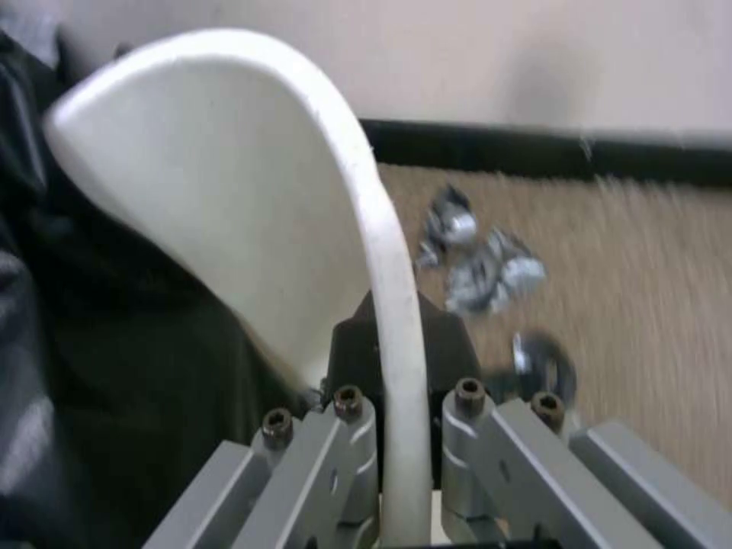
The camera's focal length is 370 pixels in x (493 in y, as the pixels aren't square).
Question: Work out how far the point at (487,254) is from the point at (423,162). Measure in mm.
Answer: Around 120 mm, point to point.

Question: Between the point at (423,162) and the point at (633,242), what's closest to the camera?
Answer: I'd say the point at (633,242).

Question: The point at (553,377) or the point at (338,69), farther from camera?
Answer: It's the point at (338,69).

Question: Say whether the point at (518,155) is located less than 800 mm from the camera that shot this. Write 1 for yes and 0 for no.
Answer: 1

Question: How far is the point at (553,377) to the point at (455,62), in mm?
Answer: It comes to 243 mm.

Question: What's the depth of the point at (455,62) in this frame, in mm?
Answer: 362 mm, roughly.

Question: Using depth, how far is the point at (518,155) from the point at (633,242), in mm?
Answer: roughly 129 mm

